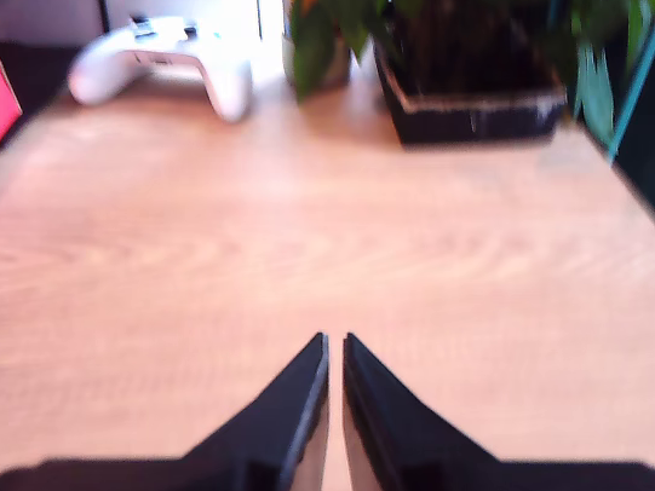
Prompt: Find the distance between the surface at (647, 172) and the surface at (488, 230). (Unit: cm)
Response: Looks like 35.8cm.

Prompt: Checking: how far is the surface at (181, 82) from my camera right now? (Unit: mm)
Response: Estimated at 505mm.

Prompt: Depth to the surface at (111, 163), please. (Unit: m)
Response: Maybe 0.406m.

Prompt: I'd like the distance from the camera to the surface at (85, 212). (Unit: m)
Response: 0.364m or so.

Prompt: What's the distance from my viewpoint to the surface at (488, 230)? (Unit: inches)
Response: It's 13.7in away.

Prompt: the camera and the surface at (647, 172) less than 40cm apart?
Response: No

